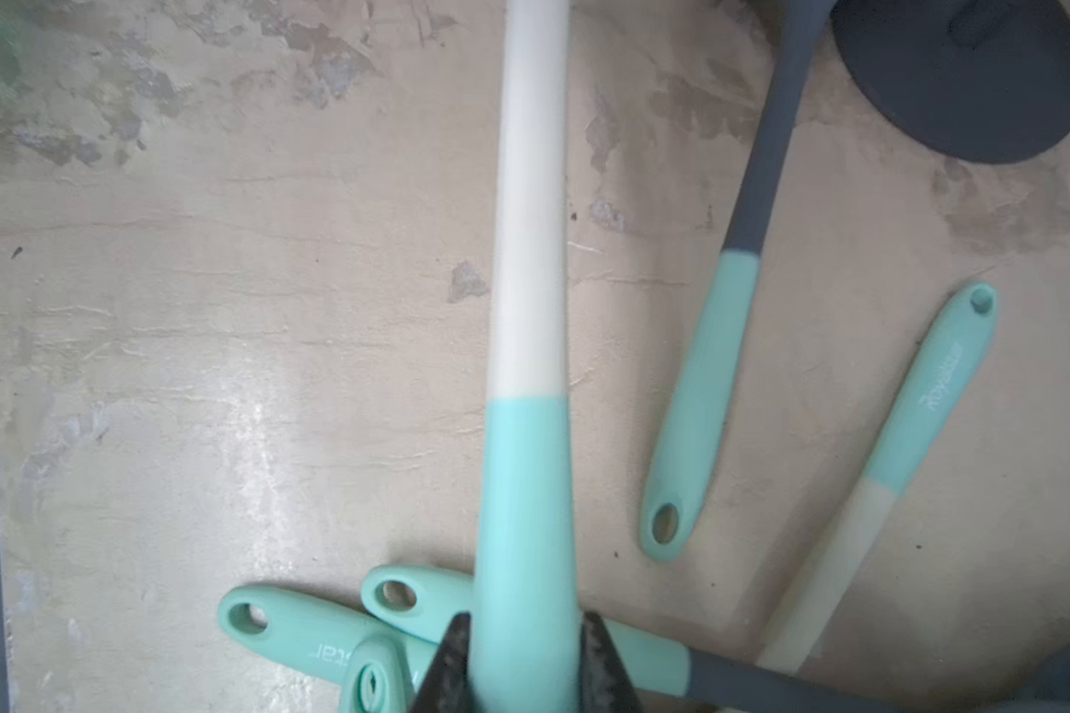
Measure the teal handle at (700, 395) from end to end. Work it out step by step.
True size ≈ 11.9 cm
Edges: (657, 560), (739, 250)
Apparent size = √((739 - 657)² + (560 - 250)²) = 321 px
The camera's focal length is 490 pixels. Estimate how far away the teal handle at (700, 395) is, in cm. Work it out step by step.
Depth = focal length × true size / apparent size = 490 × 11.9 / 321 = 18.2 cm
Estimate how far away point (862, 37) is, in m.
0.253
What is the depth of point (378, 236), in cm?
20.6
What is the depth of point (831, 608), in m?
0.178
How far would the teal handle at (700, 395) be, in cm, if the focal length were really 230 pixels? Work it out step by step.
Depth = focal length × true size / apparent size = 230 × 11.9 / 321 = 8.5 cm
